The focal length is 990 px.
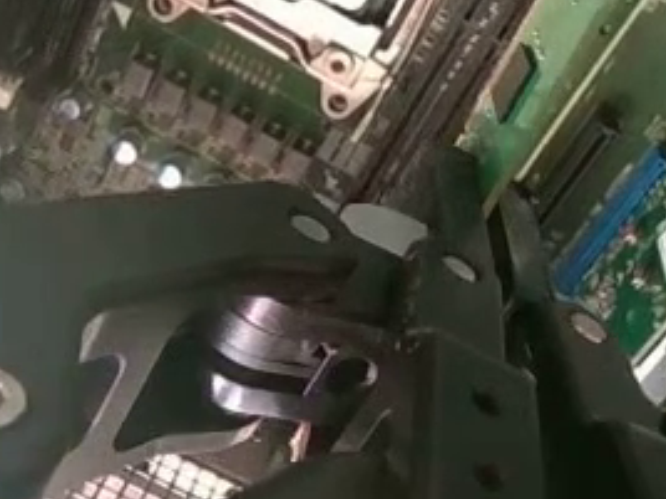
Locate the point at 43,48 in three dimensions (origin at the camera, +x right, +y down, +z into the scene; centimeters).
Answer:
(-8.4, -5.9, 29.4)

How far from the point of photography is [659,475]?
0.313 ft

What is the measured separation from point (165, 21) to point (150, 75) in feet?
0.05

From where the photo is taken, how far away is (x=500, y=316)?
0.394 ft

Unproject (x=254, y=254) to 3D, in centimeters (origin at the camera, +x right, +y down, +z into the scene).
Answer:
(-0.8, 0.1, 10.9)

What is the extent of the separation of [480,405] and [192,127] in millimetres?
213

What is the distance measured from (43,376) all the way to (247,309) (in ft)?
0.12

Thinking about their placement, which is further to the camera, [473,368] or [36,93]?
[36,93]

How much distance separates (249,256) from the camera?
108mm

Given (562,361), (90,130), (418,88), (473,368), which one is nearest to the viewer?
(473,368)

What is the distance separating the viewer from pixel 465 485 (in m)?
0.08

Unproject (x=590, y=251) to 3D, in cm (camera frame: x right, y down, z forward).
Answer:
(7.5, 0.1, 28.3)

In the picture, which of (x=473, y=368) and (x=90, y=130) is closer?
(x=473, y=368)

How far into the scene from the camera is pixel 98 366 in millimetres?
97

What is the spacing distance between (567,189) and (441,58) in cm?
5.2

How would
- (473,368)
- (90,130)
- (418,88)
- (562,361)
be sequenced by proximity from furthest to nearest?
(90,130) > (418,88) > (562,361) > (473,368)

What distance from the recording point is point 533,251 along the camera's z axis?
0.480 feet

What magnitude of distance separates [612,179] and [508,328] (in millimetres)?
163

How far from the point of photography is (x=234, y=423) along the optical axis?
11.3cm

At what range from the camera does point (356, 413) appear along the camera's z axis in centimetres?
11.3

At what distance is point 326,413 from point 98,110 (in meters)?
0.21

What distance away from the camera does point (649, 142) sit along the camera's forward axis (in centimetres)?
27.4
